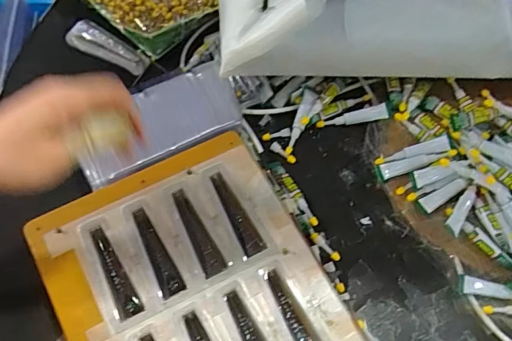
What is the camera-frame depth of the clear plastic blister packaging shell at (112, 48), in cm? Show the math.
Opposite edges: (70, 29), (146, 69)
Real size across the view ≈ 10.3 cm
Apparent size = √((146 - 70)² + (69 - 29)²) = 86 px
Focal length ≈ 420 px
Depth = focal length · real size / apparent size = 420 · 10.3 / 86 = 50.3 cm
